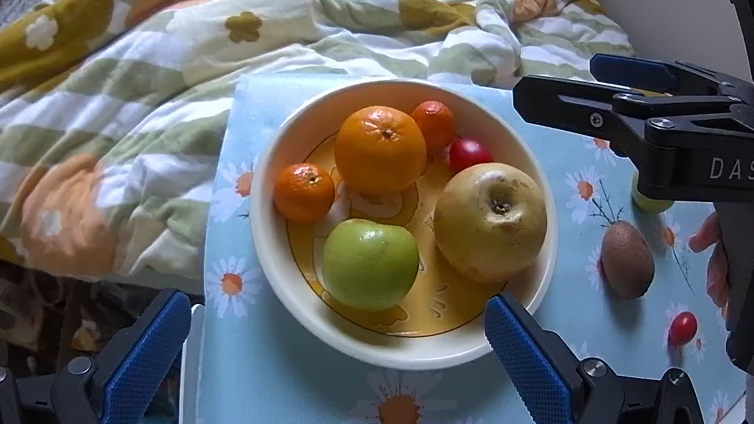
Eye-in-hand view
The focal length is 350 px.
The green apple at pixel (371, 263) width? Answer: about 49 millimeters
Quick check: width of the orange at pixel (380, 147)? Answer: about 56 millimeters
Out of the kiwi and the green apple at pixel (371, 263), which one is the farther away? Answer: the kiwi
